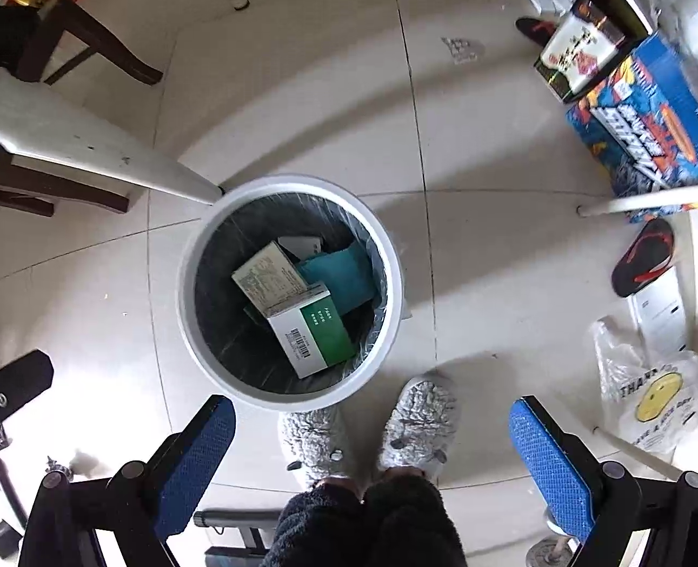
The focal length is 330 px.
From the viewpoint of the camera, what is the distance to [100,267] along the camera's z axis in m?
0.663

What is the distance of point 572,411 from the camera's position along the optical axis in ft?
1.764

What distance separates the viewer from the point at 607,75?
1.192 ft

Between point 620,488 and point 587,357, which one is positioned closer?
point 620,488

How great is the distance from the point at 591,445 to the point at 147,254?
3.537 ft

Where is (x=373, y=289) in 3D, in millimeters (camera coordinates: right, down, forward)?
(33, 8, 454)

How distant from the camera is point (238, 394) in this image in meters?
0.333

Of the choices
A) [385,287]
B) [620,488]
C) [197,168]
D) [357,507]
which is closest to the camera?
[620,488]

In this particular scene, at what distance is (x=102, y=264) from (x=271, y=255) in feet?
1.870

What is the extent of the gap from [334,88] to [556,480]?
2.289 ft

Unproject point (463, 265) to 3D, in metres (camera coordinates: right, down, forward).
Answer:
(0.201, -0.034, 0.567)

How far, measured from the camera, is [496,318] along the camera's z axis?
56.0 centimetres

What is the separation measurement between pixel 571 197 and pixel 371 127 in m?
0.417

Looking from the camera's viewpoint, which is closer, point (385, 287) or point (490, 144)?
point (385, 287)

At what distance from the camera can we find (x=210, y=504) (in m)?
0.631

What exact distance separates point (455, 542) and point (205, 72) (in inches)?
40.80

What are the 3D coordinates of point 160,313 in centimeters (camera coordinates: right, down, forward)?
(-41.0, 5.8, 63.9)

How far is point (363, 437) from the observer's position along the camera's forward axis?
58.7 cm

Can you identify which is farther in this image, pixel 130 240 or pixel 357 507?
pixel 130 240

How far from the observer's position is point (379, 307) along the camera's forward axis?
0.361 meters

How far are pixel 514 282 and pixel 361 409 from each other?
36.8 cm

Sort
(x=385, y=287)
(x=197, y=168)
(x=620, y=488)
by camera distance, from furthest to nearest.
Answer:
1. (x=197, y=168)
2. (x=385, y=287)
3. (x=620, y=488)

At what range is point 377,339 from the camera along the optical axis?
33.4 cm
